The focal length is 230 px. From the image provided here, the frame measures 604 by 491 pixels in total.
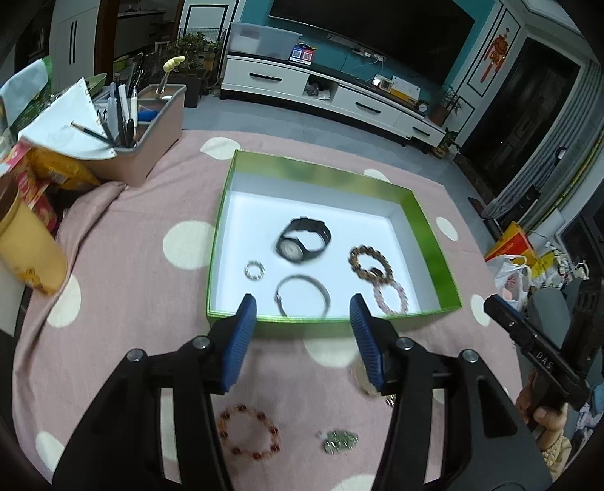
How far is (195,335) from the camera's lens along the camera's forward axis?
0.194 m

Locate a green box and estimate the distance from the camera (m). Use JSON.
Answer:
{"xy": [435, 241], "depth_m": 0.283}

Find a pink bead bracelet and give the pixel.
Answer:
[390, 299]

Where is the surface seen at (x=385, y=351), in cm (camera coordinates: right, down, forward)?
(3.0, 4.1, 7.3)

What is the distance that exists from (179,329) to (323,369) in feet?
0.494

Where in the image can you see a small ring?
(254,269)

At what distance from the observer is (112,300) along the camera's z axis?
0.177 m

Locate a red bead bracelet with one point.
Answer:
(249, 430)

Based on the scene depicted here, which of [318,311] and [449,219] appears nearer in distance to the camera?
[318,311]

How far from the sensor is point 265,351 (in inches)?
8.18

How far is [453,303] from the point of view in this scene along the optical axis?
9.23 inches

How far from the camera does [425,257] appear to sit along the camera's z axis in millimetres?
299

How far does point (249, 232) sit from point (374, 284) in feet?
0.577

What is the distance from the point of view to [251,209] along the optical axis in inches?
12.14

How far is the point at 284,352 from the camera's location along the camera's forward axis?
0.213 metres

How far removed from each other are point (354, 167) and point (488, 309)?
1.242 ft

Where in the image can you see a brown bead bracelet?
(370, 264)

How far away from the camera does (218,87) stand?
4.637 feet

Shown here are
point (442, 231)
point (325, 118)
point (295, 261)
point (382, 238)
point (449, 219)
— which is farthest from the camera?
point (325, 118)

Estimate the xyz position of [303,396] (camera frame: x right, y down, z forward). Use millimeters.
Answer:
(2, 153, 190)

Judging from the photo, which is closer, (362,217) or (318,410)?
(318,410)

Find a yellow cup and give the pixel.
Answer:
(26, 249)

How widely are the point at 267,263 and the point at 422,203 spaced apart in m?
0.397
